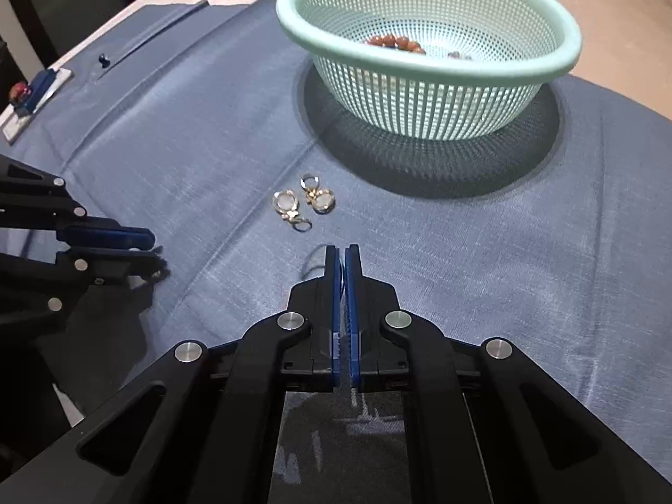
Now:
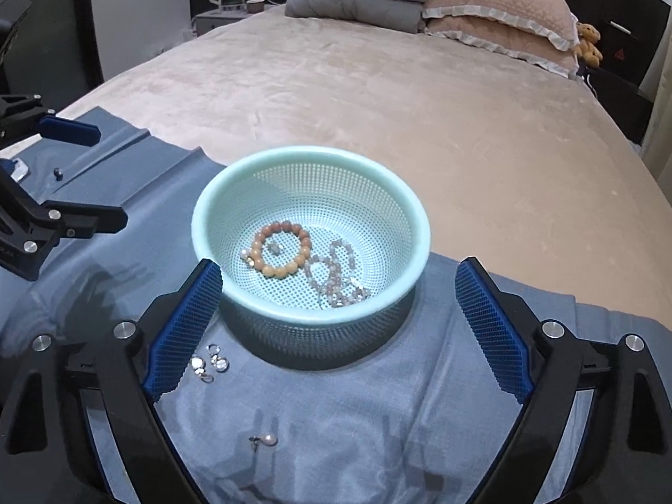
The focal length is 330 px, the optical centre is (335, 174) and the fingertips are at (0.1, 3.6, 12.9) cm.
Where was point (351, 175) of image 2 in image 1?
out of view
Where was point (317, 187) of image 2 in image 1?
[420, 2]
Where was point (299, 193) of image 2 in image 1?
[399, 12]
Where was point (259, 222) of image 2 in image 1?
[355, 40]
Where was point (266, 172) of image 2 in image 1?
out of view
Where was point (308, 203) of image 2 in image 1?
[411, 22]
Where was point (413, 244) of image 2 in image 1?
[557, 37]
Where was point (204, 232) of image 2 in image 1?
[298, 11]
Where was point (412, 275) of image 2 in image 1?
[566, 54]
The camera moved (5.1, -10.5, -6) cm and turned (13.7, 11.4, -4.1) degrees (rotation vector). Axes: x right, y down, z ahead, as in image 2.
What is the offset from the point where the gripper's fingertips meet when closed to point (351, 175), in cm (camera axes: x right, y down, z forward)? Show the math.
Same point in image 1: out of view, so can't triangulate
Estimated depth ≈ 35.9 cm
Right of the camera = (x - centre x) · depth / focal length = (351 - 335) · 35.9 / 330 = 1.7 cm
Down from the camera = (y - centre y) · depth / focal length = (175 - 174) · 35.9 / 330 = 0.1 cm
From the fingertips = (right, down, depth) - fingertips = (1.7, 0.1, 35.9) - (0.1, 3.6, 12.9) = (1.6, -3.5, 23.0) cm
Between the fingers? no
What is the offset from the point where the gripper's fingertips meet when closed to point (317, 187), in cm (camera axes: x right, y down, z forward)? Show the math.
Same point in image 1: (420, 2)
Lens distortion: too large to triangulate
Estimated depth ≈ 37.3 cm
Right of the camera = (x - centre x) · depth / focal length = (317 - 335) · 37.3 / 330 = -2.0 cm
Down from the camera = (y - centre y) · depth / focal length = (187 - 174) · 37.3 / 330 = 1.5 cm
From the fingertips = (right, down, depth) - fingertips = (-2.0, 1.5, 37.3) - (0.1, 3.6, 12.9) = (-2.1, -2.1, 24.4) cm
Between the fingers? no
